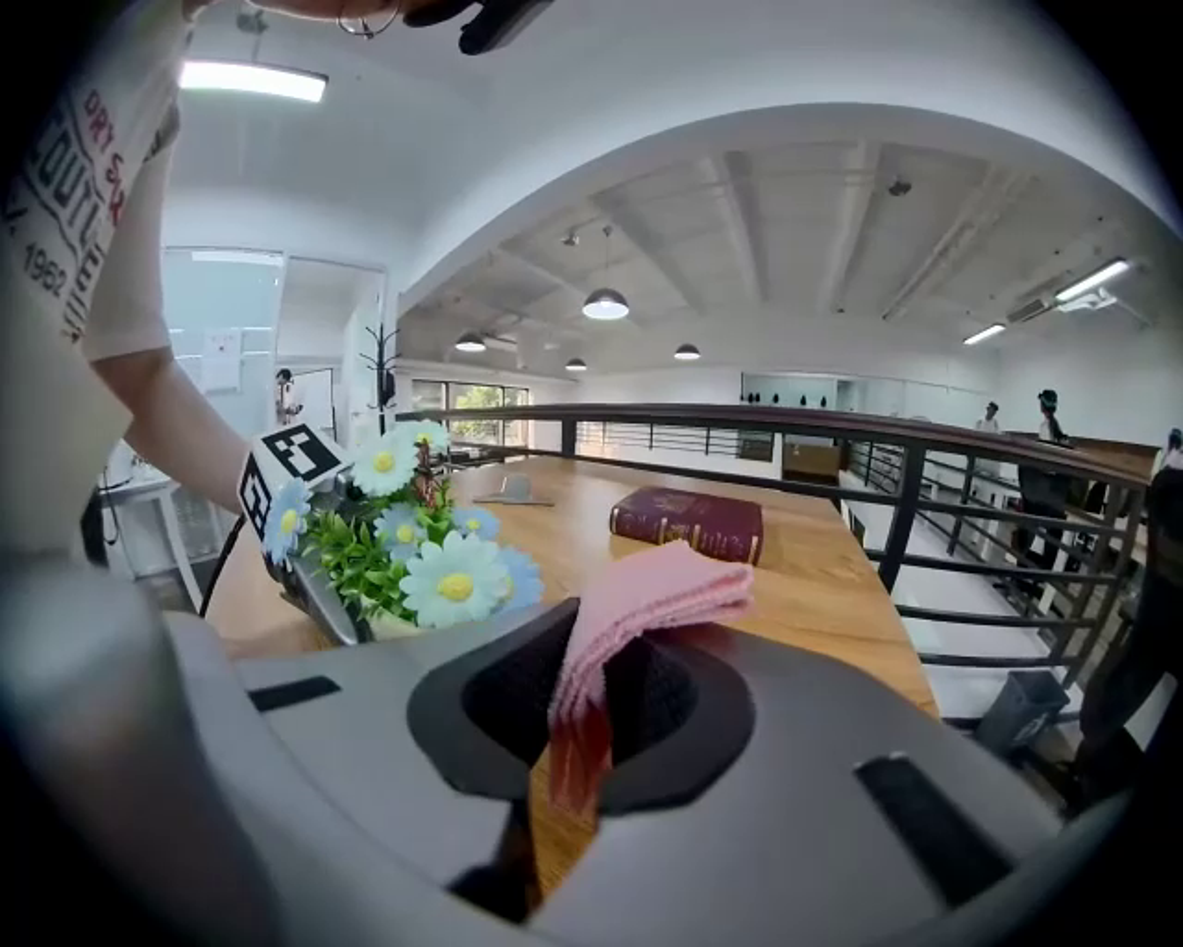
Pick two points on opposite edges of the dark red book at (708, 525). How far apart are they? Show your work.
Actual span ≈ 22.2 cm
Edges: (612, 510), (763, 535)
Span in the image = √((763 − 612)² + (535 − 510)²) = 153 px
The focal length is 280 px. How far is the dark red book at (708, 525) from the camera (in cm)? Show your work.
Depth = focal length × actual span ÷ span in the image = 280 × 22.2 ÷ 153 = 40.6 cm
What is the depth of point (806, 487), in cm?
72.4
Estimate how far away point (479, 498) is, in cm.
56.7
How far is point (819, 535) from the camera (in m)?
0.412
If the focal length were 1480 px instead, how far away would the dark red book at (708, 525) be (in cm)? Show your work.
Depth = focal length × actual span ÷ span in the image = 1480 × 22.2 ÷ 153 = 214.7 cm
